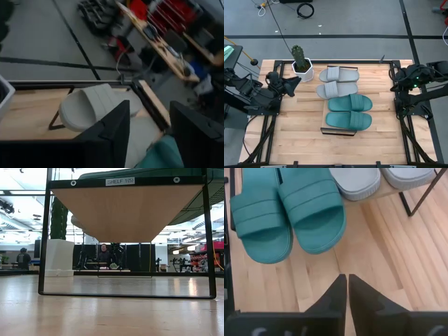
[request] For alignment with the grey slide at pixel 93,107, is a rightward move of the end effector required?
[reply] no
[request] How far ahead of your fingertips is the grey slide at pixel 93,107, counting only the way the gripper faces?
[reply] ~8.1 in
